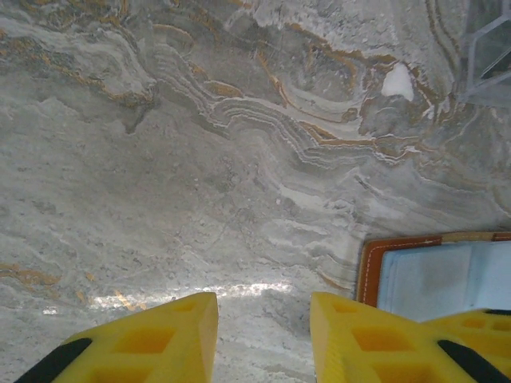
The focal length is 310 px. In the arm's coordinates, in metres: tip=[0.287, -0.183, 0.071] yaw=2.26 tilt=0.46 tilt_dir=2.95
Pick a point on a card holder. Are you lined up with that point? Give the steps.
Card holder: at (433, 282)
Where the gripper would land: (219, 248)
Offset right in the image ≈ 0.127 m
Offset up in the image ≈ -0.035 m
Image right, in the arm's axes = (cos(yaw), sin(yaw)) = (cos(2.26), sin(2.26)) = (-0.636, 0.772)
Image up, in the arm's axes = (-sin(yaw), cos(yaw)) = (-0.772, -0.636)
Move = offset right × image right + offset up × image up = 0.127 × (-0.636, 0.772) + (-0.035) × (-0.772, -0.636) = (-0.054, 0.120) m
New position = tip + move = (0.287, -0.183) + (-0.054, 0.120) = (0.233, -0.063) m
Distance to move = √((-0.054)² + 0.120²) = 0.132 m
Lined up (within 0.02 m)? 0.132 ≥ 0.02, so no
